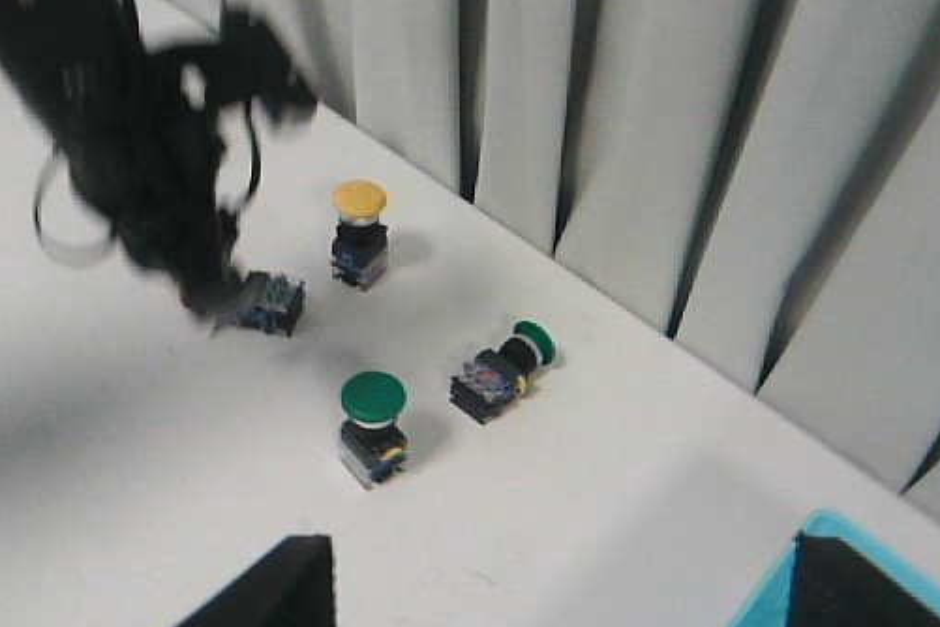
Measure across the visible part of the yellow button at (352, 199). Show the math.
Physical span ≈ 3.7 cm
Edge pixels: (333, 199), (385, 199)
Span in pixels = 385 − 333 = 52 px
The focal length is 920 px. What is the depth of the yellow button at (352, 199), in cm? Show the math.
Depth = focal length × physical span / span in pixels = 920 × 3.7 / 52 = 65.5 cm
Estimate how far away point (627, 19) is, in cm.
58.4
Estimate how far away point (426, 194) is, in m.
0.792
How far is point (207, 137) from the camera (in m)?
0.413
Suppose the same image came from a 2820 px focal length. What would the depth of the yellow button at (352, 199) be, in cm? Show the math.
Depth = focal length × physical span / span in pixels = 2820 × 3.7 / 52 = 200.7 cm
